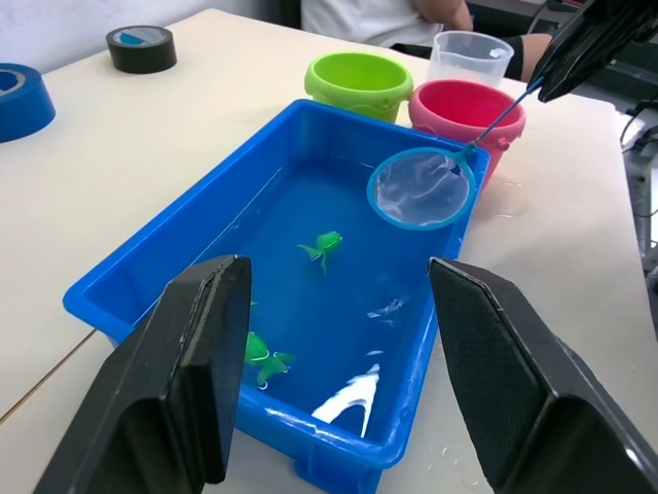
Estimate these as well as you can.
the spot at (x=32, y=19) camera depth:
55.7 centimeters
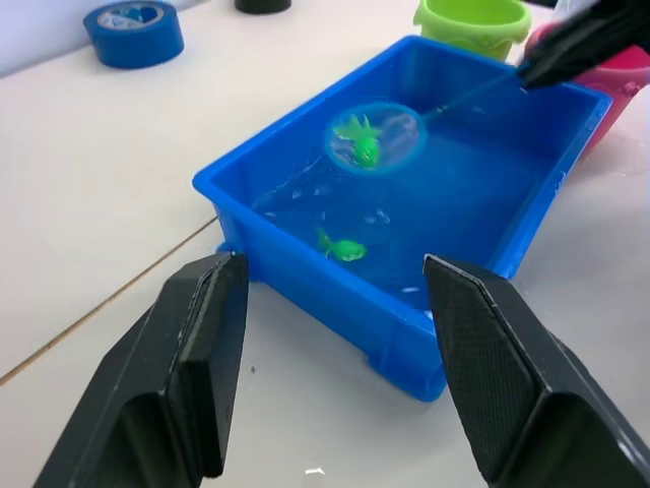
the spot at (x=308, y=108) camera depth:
27.6 centimeters
